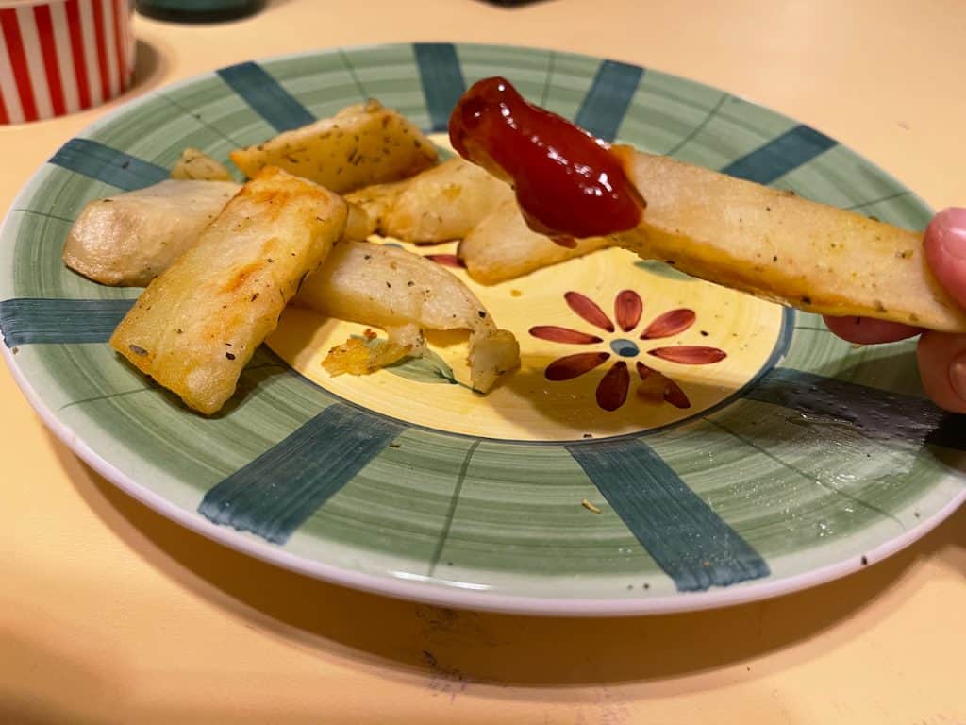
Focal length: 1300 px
please estimate depth for the potato wedge seen at (x=230, y=288)
I'd say 12.4 inches.

Depth of the ketchup seen at (x=546, y=164) from the viewer?
Maybe 11.0 inches.

Camera-to-spot at pixel (x=564, y=574) range?
It's about 10.4 inches away.

Q: distance between the ketchup seen at (x=546, y=164) and the potato wedge seen at (x=230, y=288)?
The distance is about 3.4 inches.

Checking: how far is the spot at pixel (x=259, y=227) from my camera right now?
Roughly 12.9 inches.

Estimate the camera's range to the spot at pixel (x=934, y=497).
About 11.4 inches.

